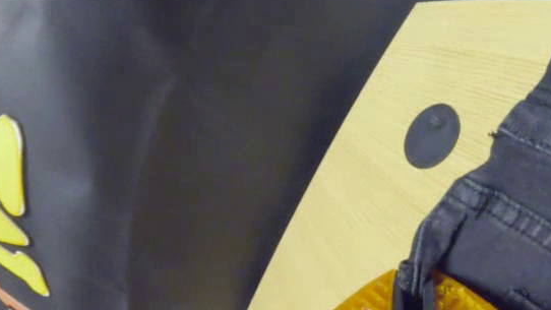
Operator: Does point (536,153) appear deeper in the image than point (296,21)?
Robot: Nope.
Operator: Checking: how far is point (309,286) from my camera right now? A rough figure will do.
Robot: Roughly 330 mm.
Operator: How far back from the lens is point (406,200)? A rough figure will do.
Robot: Roughly 236 mm.
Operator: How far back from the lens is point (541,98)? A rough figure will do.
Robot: Roughly 113 mm.
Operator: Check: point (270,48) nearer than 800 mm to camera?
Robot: Yep.
